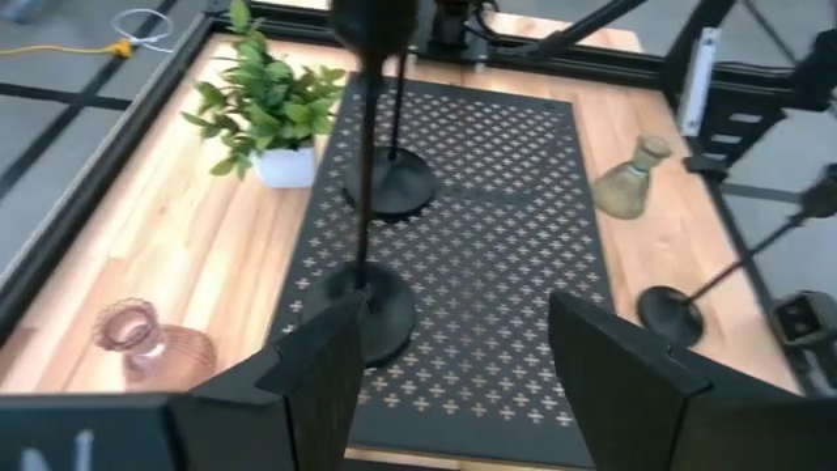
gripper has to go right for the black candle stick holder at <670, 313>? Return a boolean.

True

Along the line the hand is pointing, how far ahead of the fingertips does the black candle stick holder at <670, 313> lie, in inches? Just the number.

11.3

